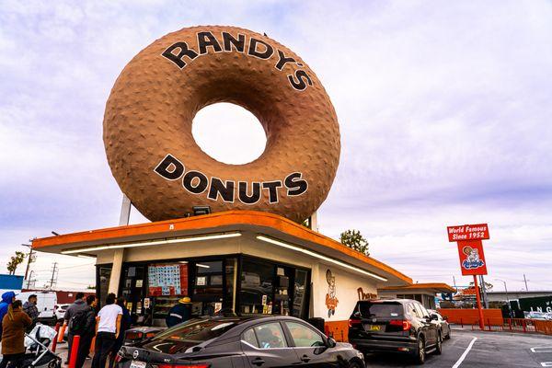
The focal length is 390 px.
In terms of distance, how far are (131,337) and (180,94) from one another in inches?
243

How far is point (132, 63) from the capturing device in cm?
1078

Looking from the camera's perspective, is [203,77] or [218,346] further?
[203,77]

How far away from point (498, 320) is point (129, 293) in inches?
1174

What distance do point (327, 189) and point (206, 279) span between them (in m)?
4.48

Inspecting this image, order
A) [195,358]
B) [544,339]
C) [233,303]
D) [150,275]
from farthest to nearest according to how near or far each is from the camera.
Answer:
[544,339]
[150,275]
[233,303]
[195,358]

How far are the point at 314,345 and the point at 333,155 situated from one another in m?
7.21

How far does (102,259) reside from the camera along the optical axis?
1216 centimetres

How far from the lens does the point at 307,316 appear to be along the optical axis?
465 inches

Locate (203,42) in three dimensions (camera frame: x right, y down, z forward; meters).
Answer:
(-2.09, -4.09, 11.18)

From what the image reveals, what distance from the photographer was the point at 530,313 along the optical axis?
33.9 metres

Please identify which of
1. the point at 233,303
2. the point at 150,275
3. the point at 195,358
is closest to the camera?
the point at 195,358

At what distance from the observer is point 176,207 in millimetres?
9570

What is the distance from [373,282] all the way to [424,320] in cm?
976

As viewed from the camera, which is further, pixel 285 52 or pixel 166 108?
pixel 285 52

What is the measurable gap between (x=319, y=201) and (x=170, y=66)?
5.69 meters

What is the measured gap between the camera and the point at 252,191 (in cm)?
996

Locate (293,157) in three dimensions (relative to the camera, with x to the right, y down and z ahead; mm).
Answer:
(472, -727, 10719)

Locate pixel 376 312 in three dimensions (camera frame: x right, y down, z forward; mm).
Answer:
(2492, 3174, 9555)

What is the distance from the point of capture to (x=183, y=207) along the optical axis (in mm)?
9555

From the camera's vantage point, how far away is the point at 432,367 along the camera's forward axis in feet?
30.1

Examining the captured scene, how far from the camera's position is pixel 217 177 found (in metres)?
9.84
